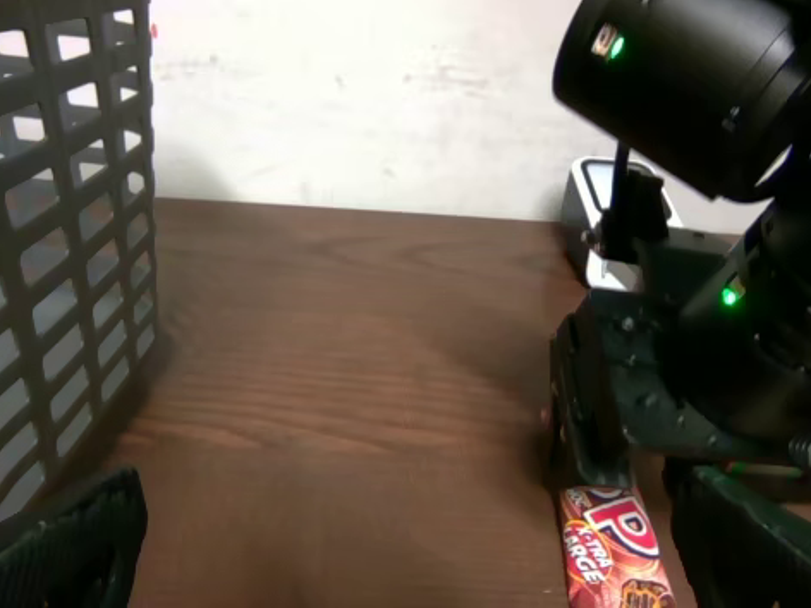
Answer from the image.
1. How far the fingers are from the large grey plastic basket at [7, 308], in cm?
about 16.8 centimetres
